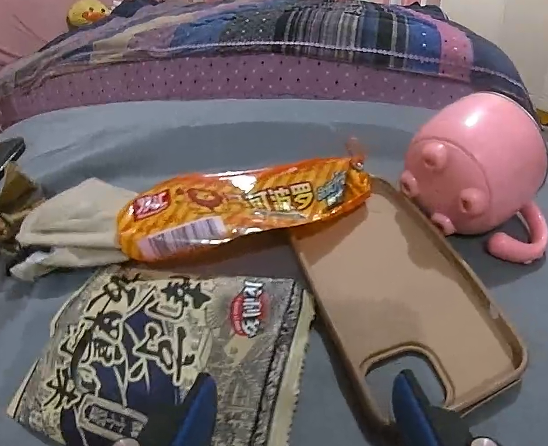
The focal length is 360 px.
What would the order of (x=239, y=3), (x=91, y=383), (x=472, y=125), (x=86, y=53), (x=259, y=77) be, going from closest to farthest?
1. (x=91, y=383)
2. (x=472, y=125)
3. (x=259, y=77)
4. (x=86, y=53)
5. (x=239, y=3)

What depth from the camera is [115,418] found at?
0.109m

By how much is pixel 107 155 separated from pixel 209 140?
81 mm

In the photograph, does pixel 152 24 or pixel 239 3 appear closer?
pixel 152 24

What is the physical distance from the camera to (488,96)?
177 millimetres

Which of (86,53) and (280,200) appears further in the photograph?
(86,53)

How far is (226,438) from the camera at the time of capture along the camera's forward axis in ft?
0.342

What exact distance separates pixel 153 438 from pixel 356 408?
7.7cm

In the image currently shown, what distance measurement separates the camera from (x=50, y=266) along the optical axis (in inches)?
6.75

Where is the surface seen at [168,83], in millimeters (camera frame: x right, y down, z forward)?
(-323, -434, 1013)

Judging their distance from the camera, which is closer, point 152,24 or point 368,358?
point 368,358

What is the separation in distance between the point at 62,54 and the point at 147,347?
140.3 centimetres

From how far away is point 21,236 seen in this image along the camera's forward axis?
176 mm

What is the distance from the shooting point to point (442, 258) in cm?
17.0

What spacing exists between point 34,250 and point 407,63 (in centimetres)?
90.3

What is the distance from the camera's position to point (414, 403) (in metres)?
0.084

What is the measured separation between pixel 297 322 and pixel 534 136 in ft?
0.545

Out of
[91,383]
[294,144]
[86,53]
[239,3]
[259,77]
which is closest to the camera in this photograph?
[91,383]

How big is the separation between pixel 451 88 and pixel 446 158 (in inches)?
31.95

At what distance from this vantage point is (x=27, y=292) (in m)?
0.172

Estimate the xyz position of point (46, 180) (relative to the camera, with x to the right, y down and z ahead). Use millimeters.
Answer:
(-182, -41, 245)

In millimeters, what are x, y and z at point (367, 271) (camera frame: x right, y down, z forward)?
(45, 23, 168)

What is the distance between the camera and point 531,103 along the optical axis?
0.755 meters
